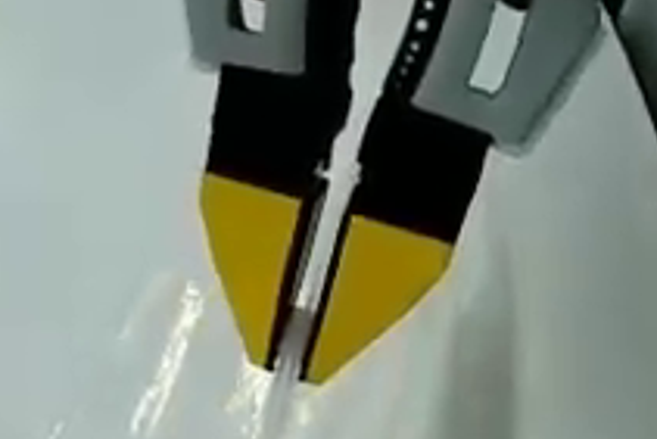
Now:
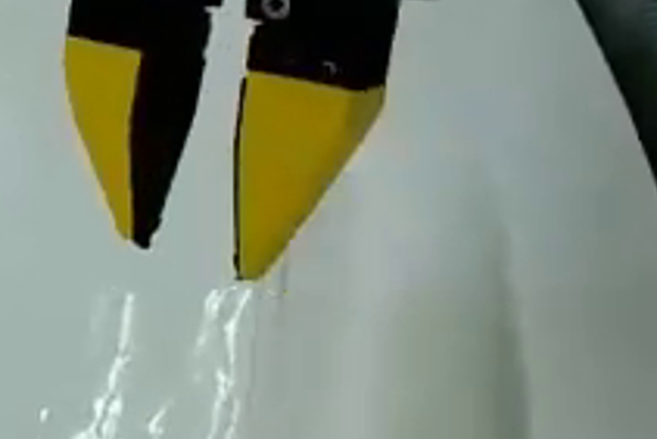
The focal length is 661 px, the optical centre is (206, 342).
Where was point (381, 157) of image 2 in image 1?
hidden
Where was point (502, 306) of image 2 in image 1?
[523, 330]
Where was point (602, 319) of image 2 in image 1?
[619, 351]
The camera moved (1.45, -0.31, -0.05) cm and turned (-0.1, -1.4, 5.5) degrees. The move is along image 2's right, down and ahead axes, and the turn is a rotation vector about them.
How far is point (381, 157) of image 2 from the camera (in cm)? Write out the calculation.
In image 1: hidden, so can't triangulate
Depth by eye ~ 28.5 cm
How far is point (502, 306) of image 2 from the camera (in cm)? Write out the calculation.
In image 1: (523, 330)
Lens distortion: too large to triangulate
Depth by eye ~ 22.1 cm
